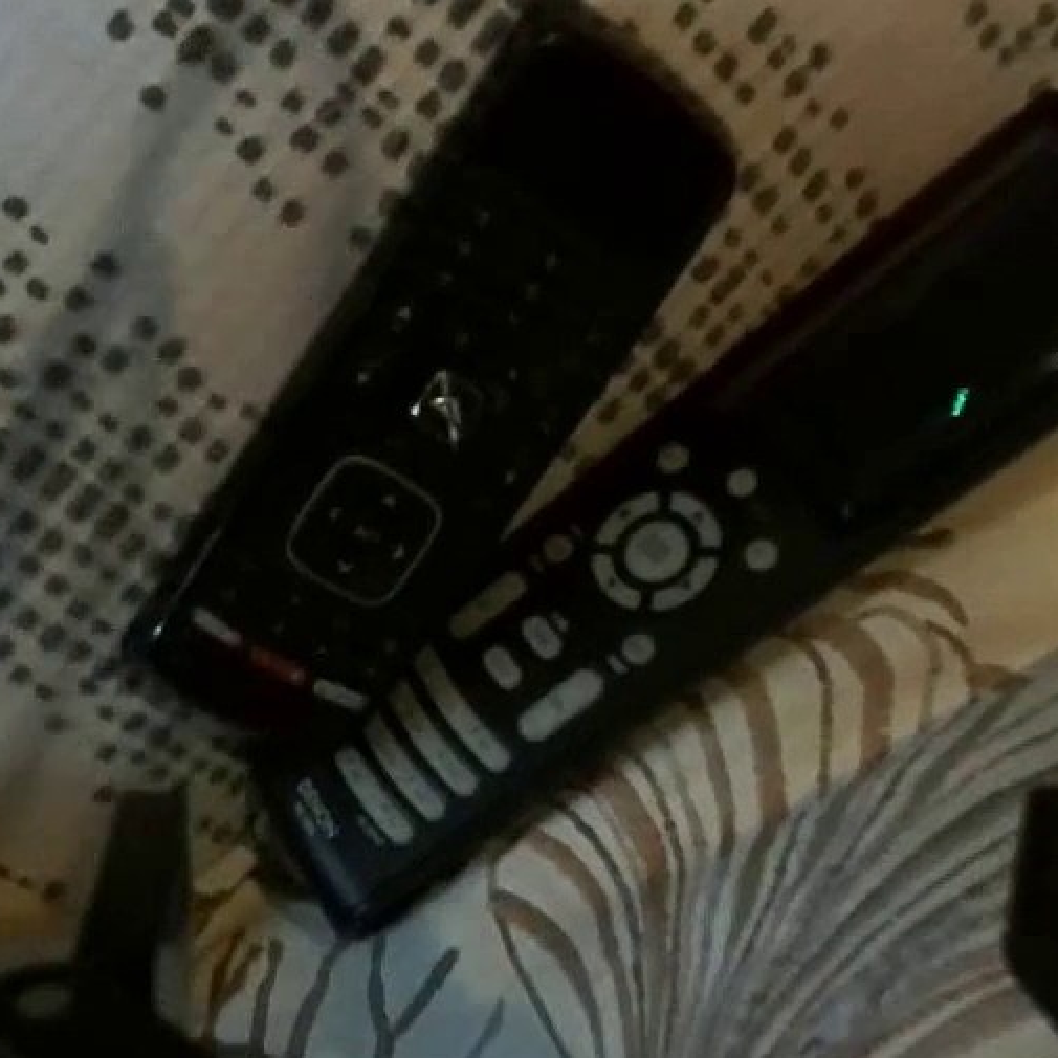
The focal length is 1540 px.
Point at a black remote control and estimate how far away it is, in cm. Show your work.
Pixel: (558, 208)
Opposite edges: (225, 718), (649, 69)
Size in the image = sqrt((649 - 225)^2 + (718 - 69)^2) = 775 px
Physical size: about 15.2 cm
Depth = focal length * physical size / size in the image = 1540 * 15.2 / 775 = 30.2 cm
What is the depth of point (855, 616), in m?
0.312
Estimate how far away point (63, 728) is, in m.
0.333
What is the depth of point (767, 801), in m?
0.297
